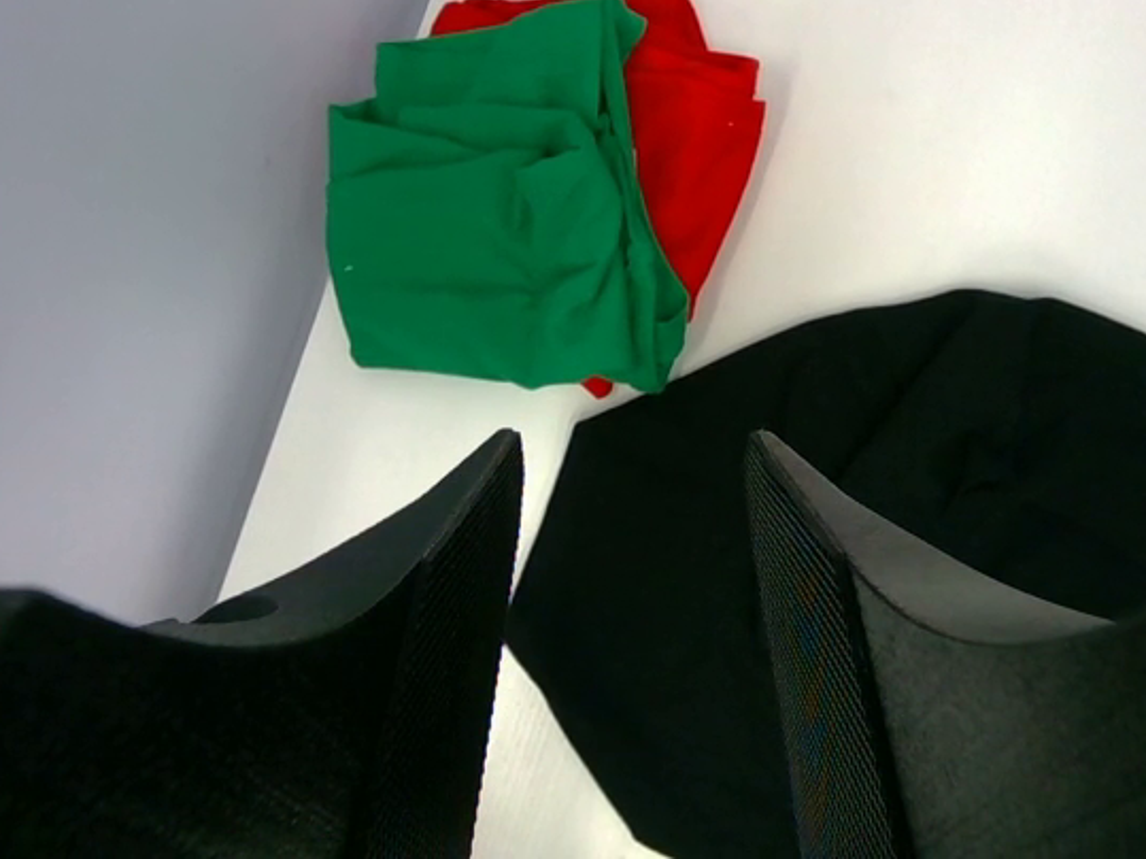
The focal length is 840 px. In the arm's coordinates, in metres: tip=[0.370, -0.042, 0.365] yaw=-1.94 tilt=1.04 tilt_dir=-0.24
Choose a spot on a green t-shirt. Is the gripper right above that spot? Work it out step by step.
Green t-shirt: pixel (490, 200)
Where the gripper would land: (766, 469)
Offset right in the image ~ -0.147 m
Offset up in the image ~ 0.151 m
Image right, in the arm's axes = (cos(yaw), sin(yaw)) = (cos(-1.94), sin(-1.94)) = (-0.361, -0.933)
Image up, in the arm's axes = (-sin(yaw), cos(yaw)) = (0.933, -0.361)
Move = offset right * image right + offset up * image up = -0.147 * (-0.361, -0.933) + 0.151 * (0.933, -0.361) = (0.194, 0.083) m
Goal = tip + move = (0.370, -0.042) + (0.194, 0.083) = (0.564, 0.041) m
Length of the move = sqrt(0.194**2 + 0.083**2) = 0.211 m
Lined up (within 0.02 m)? 0.211 >= 0.02, so no
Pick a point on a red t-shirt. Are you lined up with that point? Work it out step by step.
Red t-shirt: pixel (692, 105)
Where the gripper would land: (766, 469)
Offset right in the image ~ -0.031 m
Offset up in the image ~ 0.200 m
Image right, in the arm's axes = (cos(yaw), sin(yaw)) = (cos(-1.94), sin(-1.94)) = (-0.361, -0.933)
Image up, in the arm's axes = (-sin(yaw), cos(yaw)) = (0.933, -0.361)
Move = offset right * image right + offset up * image up = -0.031 * (-0.361, -0.933) + 0.200 * (0.933, -0.361) = (0.198, -0.043) m
Goal = tip + move = (0.370, -0.042) + (0.198, -0.043) = (0.568, -0.085) m
Length of the move = sqrt(0.198**2 + (-0.043)**2) = 0.203 m
Lined up (within 0.02 m)? 0.203 >= 0.02, so no
